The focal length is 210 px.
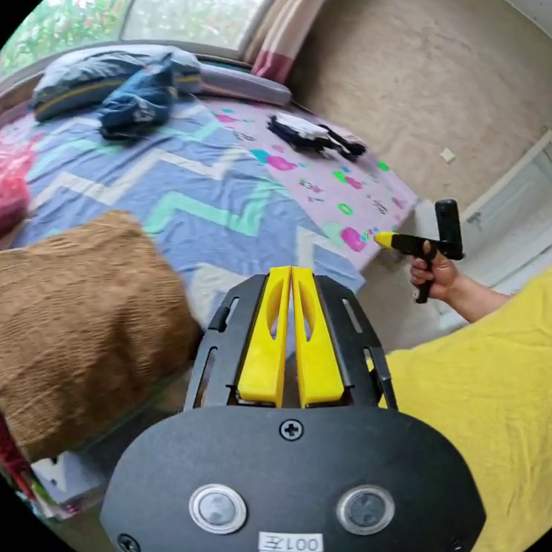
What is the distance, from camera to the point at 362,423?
46 millimetres

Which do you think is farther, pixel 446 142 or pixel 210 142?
pixel 446 142

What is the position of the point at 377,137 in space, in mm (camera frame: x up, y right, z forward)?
(1520, 1069, 1785)

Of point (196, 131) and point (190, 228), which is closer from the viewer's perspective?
point (190, 228)

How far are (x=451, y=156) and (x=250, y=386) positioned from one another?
8.192ft

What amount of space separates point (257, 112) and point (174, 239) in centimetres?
144.9

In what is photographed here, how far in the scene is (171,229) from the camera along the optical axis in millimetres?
472

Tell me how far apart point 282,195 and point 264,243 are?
0.241 metres

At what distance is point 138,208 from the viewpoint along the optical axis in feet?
1.566

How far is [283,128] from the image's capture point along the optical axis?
1.006 meters

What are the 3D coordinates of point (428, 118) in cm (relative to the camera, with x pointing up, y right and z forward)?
(158.0, 146.5, 132.6)

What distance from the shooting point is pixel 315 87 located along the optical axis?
185.1 cm

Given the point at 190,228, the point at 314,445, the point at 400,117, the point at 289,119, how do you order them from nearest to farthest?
the point at 314,445 < the point at 190,228 < the point at 289,119 < the point at 400,117

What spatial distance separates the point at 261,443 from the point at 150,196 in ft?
2.115

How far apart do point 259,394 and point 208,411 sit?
0.018 meters

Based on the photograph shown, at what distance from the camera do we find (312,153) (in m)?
1.091

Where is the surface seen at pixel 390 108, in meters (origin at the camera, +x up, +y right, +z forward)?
(1.759, 1.146, 1.519)

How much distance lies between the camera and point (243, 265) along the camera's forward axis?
47.2 cm

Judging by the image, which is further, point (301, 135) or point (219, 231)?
point (301, 135)

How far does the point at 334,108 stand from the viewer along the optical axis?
1.885m

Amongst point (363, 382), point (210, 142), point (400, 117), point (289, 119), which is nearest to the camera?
point (363, 382)

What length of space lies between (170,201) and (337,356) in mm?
599

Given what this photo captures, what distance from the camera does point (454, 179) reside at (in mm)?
1469
